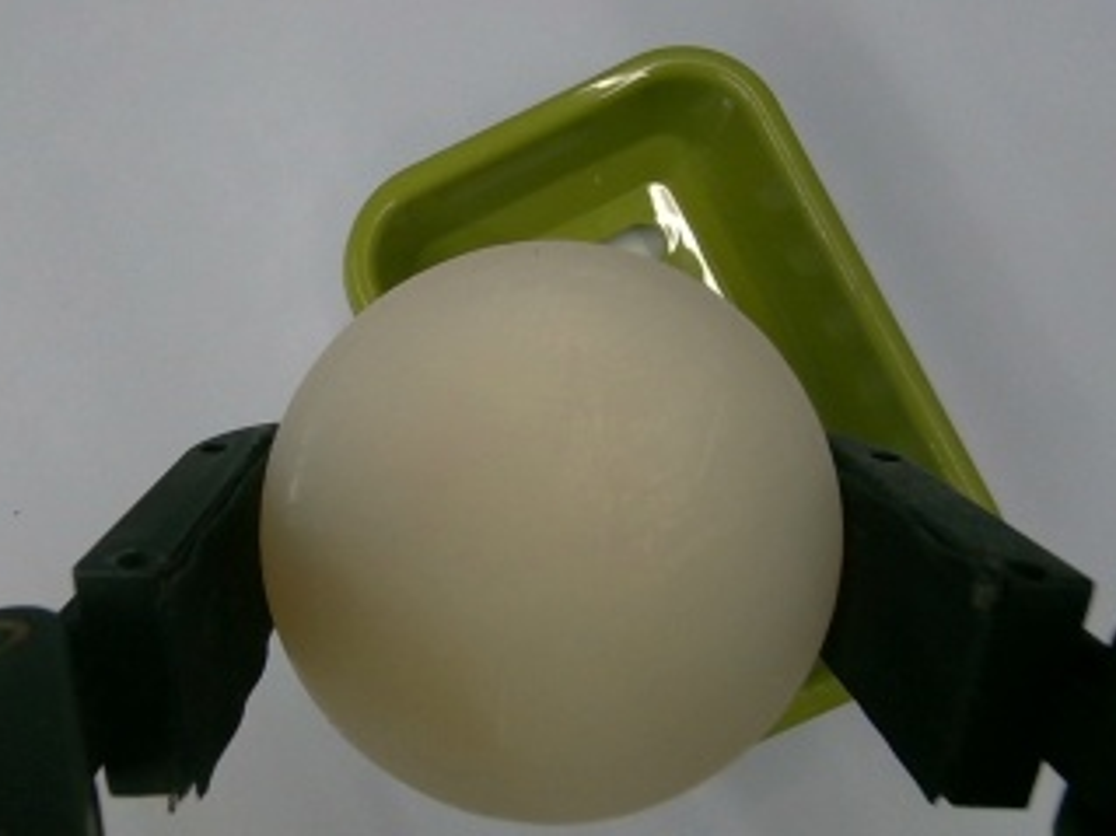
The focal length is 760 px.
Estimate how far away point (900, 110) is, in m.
0.178
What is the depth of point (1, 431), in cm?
19.6
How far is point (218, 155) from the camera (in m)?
0.195
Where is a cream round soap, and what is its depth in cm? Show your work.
Location: (551, 515)
Edge pixels: (264, 531), (837, 531)
Span in the image = 837 - 264 = 573 px
Real span ≈ 6.1 cm
Depth = focal length × real span / span in the image = 760 × 6.1 / 573 = 8.1 cm
